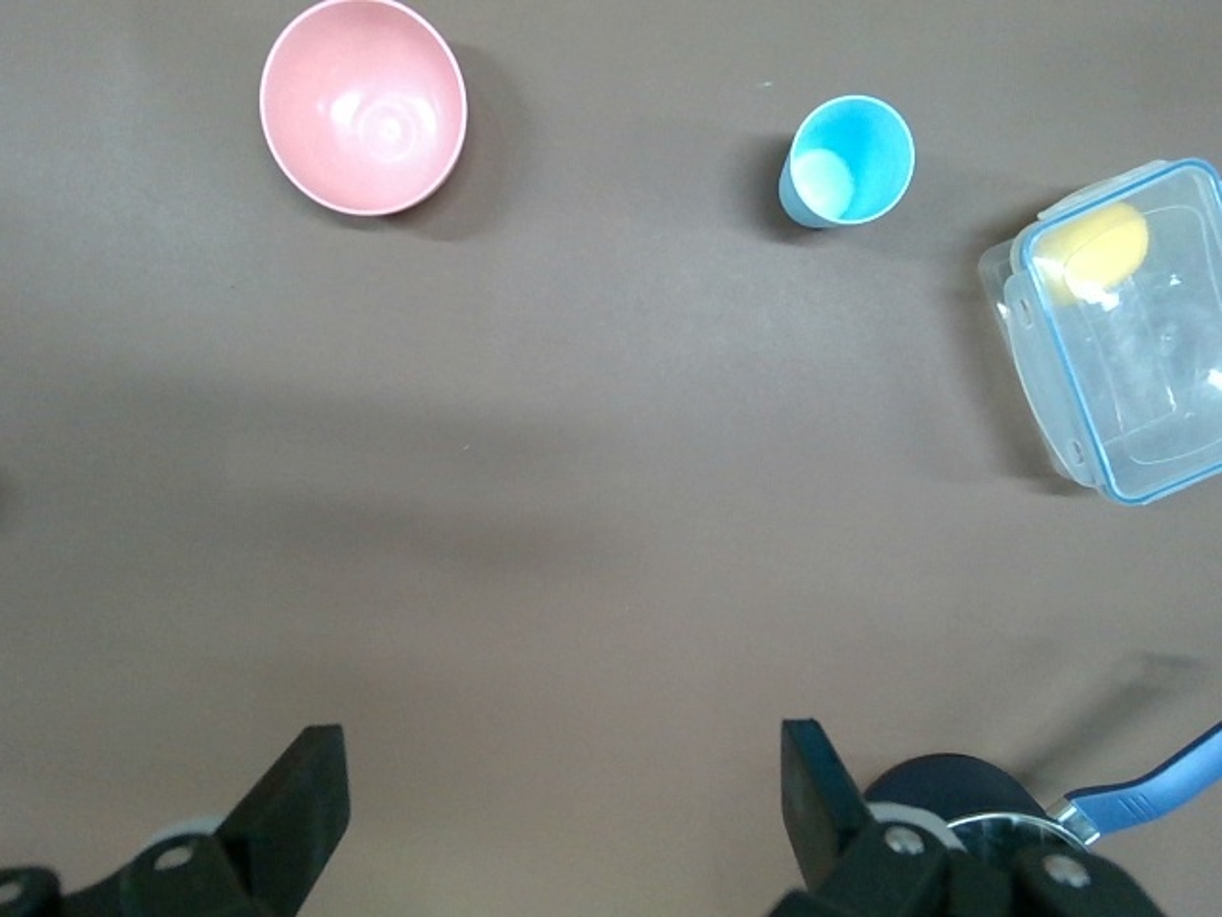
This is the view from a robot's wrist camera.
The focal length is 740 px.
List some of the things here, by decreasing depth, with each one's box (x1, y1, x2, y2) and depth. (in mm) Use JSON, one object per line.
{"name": "blue cup", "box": [779, 96, 915, 229], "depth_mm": 524}
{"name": "pink bowl", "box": [260, 0, 468, 216], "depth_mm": 518}
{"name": "clear plastic container", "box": [980, 160, 1222, 504], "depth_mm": 505}
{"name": "yellow lemon", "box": [1033, 203, 1149, 306], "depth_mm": 498}

